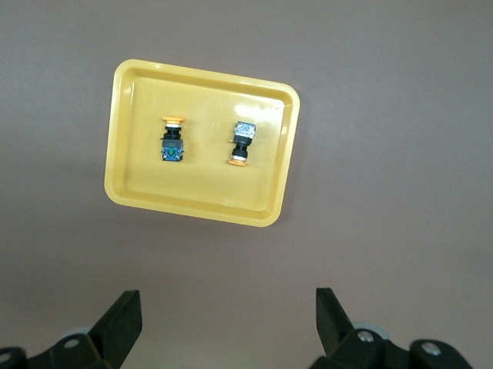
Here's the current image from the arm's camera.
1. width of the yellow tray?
33.0 centimeters
